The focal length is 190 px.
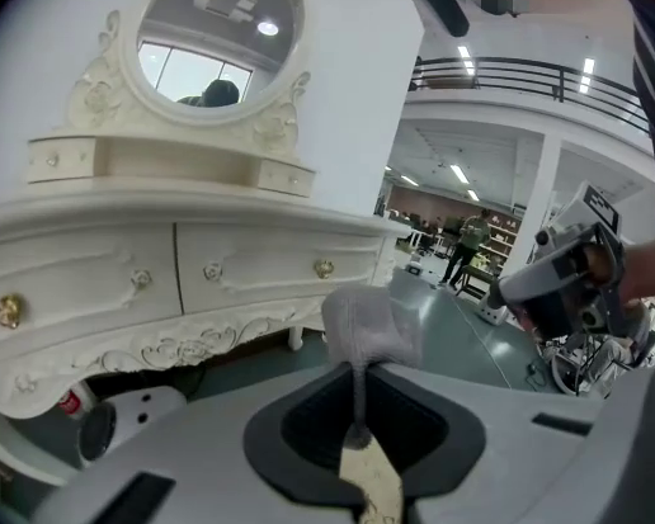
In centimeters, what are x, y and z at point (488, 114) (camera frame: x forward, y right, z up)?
(164.4, 199.6, 200.8)

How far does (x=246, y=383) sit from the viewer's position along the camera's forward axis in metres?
0.705

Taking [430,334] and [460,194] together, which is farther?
[460,194]

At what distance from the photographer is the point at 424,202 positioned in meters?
5.328

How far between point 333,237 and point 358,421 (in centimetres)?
25.7

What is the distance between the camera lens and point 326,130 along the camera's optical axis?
0.659 m

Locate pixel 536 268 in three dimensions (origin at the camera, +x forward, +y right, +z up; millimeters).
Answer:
(106, 174, -3)

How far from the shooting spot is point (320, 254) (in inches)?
12.26

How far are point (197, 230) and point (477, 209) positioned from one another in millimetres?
6243

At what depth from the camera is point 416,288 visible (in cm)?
220.2

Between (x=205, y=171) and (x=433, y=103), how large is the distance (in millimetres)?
3369

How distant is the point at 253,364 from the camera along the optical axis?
0.804m

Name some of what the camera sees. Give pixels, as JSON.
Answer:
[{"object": "white ornate dressing table", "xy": [145, 269]}]

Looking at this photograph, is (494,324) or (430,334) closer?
(430,334)

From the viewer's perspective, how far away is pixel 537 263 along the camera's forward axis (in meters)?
0.104

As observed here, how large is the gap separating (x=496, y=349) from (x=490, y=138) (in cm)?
322.2

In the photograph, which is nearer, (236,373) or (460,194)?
(236,373)

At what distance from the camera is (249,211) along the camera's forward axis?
0.703 ft
